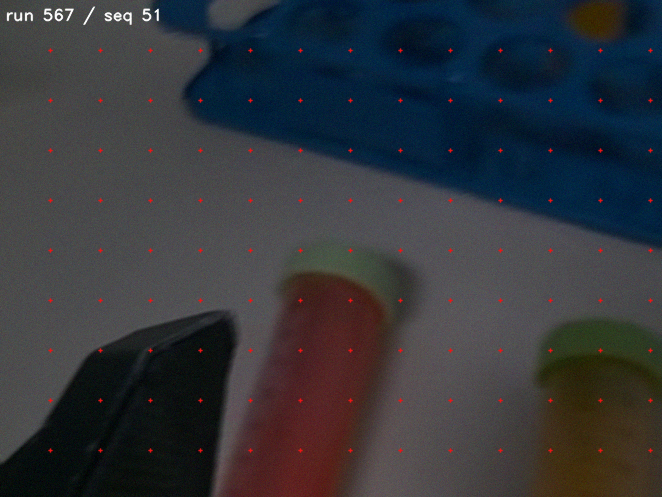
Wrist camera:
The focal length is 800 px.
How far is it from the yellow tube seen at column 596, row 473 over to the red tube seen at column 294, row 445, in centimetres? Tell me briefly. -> Roughly 7.4 cm in a straight line.
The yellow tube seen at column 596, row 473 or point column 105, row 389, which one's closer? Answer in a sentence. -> I'd say point column 105, row 389.
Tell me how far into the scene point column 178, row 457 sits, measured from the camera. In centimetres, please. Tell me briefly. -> Looks like 8.2 cm.
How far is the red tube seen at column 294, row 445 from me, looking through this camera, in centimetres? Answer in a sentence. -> I'd say 19.8 cm.
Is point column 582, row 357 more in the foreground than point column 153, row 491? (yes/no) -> No
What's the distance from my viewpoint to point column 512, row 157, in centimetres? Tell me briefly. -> Depth: 26.9 cm.
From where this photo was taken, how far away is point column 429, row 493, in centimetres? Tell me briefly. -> Close to 20.7 cm.
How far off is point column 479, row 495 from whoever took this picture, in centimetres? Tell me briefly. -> Approximately 20.4 cm.
